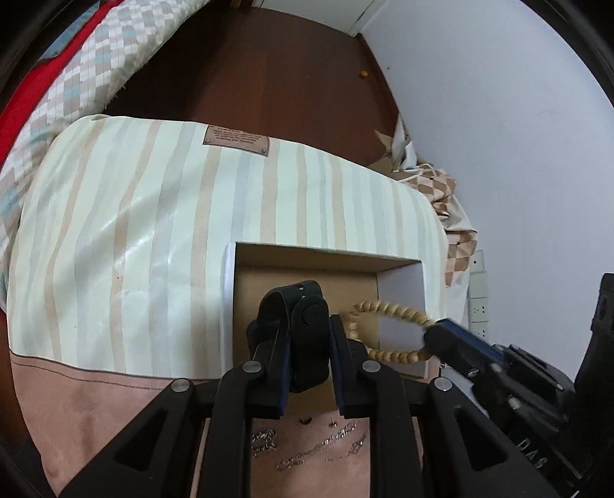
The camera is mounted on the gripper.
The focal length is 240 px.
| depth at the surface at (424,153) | 94.0 cm |
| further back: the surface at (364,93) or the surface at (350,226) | The surface at (364,93) |
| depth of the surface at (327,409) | 21.4 cm |
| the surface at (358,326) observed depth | 24.4 cm |
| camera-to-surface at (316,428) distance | 20.4 cm |
